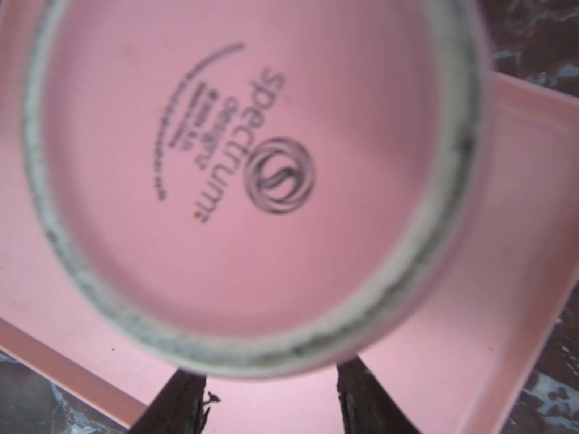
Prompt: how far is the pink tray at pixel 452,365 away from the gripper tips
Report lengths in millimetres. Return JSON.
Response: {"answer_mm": 121}

